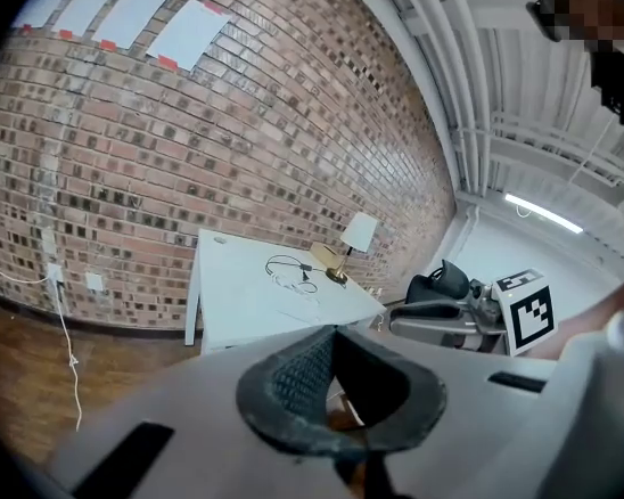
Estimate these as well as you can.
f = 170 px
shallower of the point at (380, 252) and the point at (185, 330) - The point at (185, 330)
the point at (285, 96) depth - 24.6 inches
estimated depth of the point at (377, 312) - 30.0 inches
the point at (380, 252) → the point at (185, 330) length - 70.4 inches
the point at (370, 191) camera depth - 47.7 inches
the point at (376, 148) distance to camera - 40.9 inches
